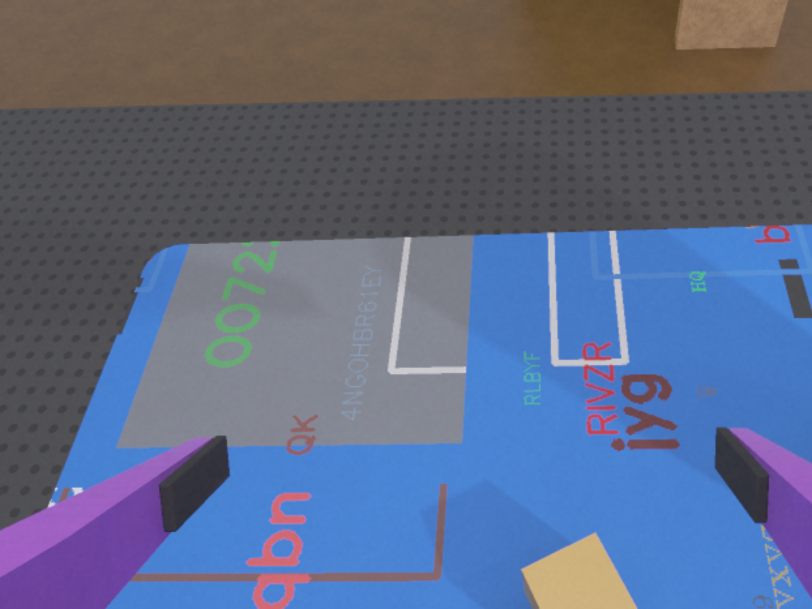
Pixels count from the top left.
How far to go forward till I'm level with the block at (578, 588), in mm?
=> roughly 39 millimeters
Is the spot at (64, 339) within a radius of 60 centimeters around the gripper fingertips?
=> yes
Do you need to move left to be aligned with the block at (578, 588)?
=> no
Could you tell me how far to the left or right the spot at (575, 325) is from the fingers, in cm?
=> 3.5 centimeters right
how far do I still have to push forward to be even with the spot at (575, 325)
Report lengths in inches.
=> roughly 5.3 inches
